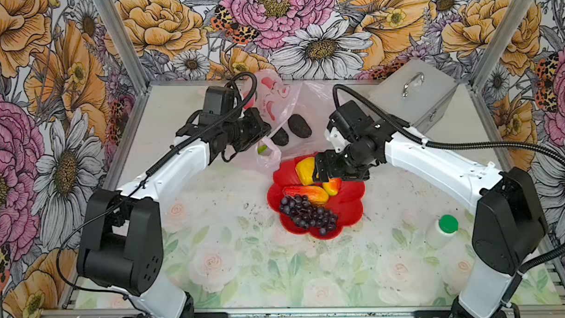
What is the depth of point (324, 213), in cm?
88.3
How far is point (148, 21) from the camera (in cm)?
110.1
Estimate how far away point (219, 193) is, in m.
0.97
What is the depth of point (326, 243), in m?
0.88
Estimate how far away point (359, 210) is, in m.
0.89
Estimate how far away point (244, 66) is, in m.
1.24
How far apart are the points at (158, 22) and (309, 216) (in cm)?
75.1
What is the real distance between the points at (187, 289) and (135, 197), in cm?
44.3
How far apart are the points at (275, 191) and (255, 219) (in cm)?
8.8
